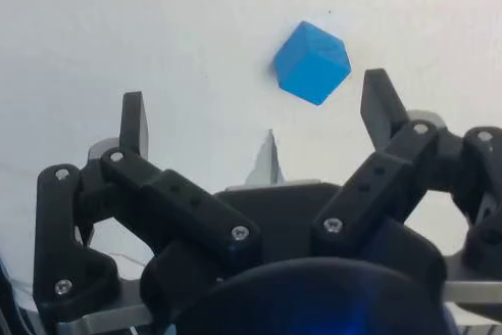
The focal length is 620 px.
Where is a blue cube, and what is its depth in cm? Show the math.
Position in the image: (313, 62)
Opposite edges: (289, 92), (334, 35)
Size in pixels = √((334 − 289)² + (92 − 35)²) = 73 px
Actual size ≈ 7.1 cm
Distance = focal length × actual size / size in pixels = 620 × 7.1 / 73 = 60.3 cm
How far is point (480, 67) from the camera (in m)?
0.635
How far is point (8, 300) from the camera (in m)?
1.045
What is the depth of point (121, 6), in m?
0.591
